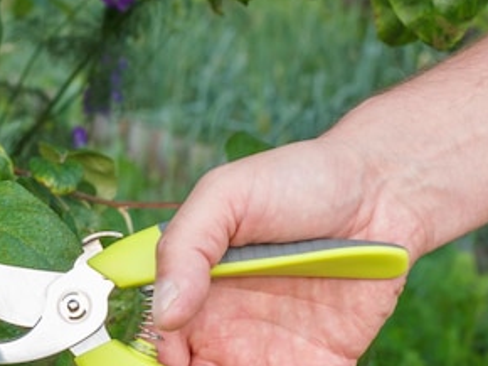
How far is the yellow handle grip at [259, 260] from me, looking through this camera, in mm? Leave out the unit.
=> 875
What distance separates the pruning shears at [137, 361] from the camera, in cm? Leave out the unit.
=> 89.5
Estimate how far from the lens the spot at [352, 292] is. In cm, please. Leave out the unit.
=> 98.6
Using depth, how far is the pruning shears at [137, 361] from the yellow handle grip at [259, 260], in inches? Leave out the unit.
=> 3.0
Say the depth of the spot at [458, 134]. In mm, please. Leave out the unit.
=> 975
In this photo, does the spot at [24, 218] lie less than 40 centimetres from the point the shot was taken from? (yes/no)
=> No.
